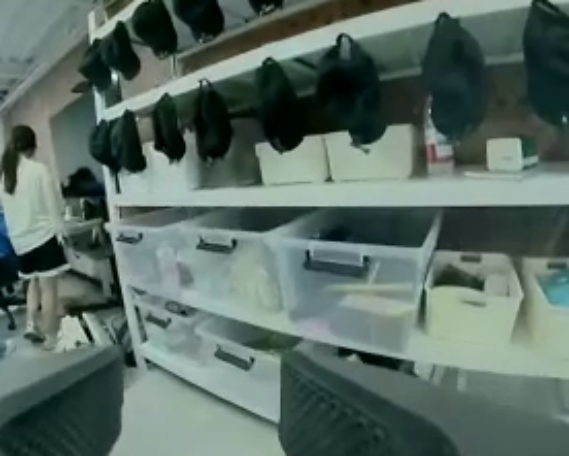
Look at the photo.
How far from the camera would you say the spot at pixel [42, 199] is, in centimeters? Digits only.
146.8
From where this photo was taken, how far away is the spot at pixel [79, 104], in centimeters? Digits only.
168.6
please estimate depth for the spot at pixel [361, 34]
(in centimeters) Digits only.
68.5
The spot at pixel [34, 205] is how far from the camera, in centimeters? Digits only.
142.3
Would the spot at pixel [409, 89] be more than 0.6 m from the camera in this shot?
Yep
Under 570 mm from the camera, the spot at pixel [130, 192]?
Nope
